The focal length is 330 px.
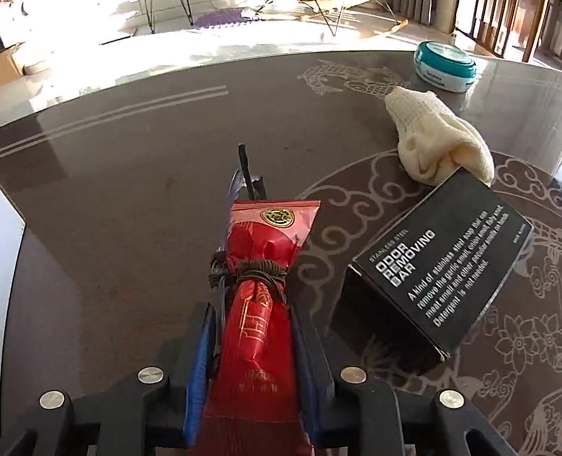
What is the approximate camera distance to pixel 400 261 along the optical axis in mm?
132

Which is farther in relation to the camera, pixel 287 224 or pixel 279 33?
pixel 279 33

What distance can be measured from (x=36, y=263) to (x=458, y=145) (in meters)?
0.268

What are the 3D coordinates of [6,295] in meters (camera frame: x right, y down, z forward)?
(-0.168, 0.042, 0.149)

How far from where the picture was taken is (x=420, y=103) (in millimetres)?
208

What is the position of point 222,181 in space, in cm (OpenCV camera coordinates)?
(-3.8, -3.0, 20.9)

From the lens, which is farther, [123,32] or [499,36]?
[123,32]

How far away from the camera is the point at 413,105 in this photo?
209mm

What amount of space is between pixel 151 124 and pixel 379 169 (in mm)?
185

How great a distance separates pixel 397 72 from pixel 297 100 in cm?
13.5

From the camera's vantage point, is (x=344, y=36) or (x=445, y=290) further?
(x=344, y=36)

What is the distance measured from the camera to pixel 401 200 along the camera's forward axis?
200 mm

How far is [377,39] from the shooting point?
5.491ft

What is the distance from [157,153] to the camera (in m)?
0.229

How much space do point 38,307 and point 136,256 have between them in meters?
0.069

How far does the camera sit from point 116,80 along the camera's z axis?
1.464 m

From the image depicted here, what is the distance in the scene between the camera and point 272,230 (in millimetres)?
135
